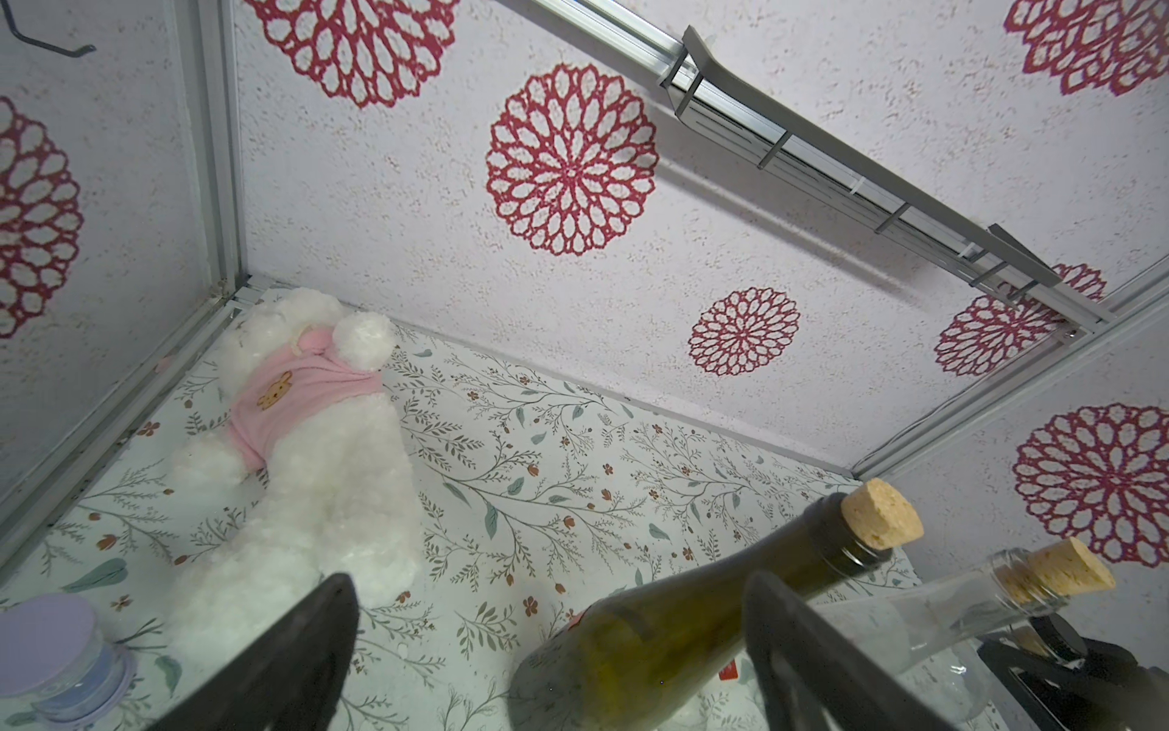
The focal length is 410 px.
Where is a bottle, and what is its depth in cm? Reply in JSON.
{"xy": [639, 650], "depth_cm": 23.0}
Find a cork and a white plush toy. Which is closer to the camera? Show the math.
Cork: pixel (878, 513), depth ~ 14.9 cm
White plush toy: pixel (302, 359), depth ~ 36.5 cm
Comparison: 14.9 < 36.5
Answer: cork
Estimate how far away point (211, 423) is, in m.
0.397
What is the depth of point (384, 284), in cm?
57.5
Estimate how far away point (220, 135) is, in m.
0.438
